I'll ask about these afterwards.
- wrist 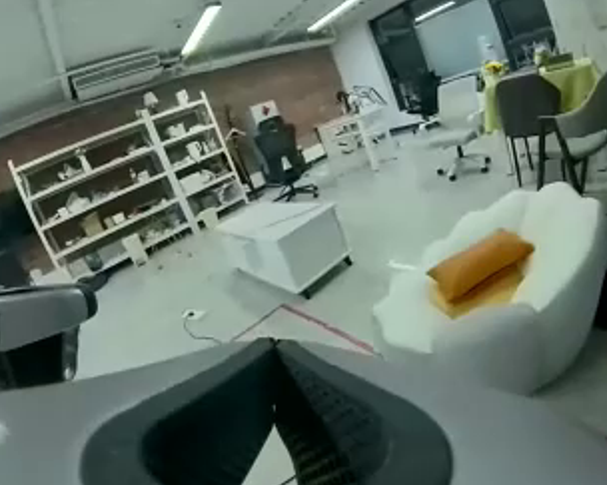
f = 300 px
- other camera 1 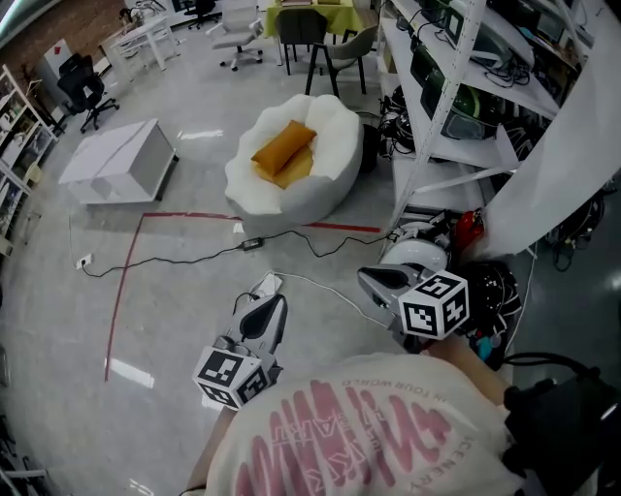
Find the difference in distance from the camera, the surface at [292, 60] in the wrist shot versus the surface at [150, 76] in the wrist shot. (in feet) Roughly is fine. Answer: 5
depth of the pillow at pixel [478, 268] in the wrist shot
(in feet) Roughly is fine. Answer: 3
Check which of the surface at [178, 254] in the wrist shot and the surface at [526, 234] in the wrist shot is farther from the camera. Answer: surface at [178, 254] in the wrist shot
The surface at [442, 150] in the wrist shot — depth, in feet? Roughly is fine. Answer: 12
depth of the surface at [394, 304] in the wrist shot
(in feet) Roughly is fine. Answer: 4
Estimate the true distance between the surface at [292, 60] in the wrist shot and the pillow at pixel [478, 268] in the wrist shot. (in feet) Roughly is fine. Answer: 18
